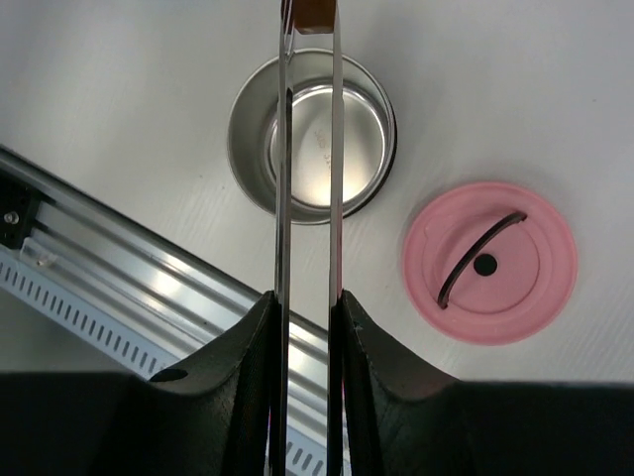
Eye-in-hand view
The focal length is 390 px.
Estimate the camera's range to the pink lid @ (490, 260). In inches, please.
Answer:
11.2 in
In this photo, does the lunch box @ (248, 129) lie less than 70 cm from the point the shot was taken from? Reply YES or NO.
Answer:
YES
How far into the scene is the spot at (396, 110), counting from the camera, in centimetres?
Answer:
30.7 cm
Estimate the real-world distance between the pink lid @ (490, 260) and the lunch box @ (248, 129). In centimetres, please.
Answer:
20.8 cm
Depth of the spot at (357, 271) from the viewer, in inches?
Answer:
12.9 in
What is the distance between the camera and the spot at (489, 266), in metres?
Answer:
0.286 m
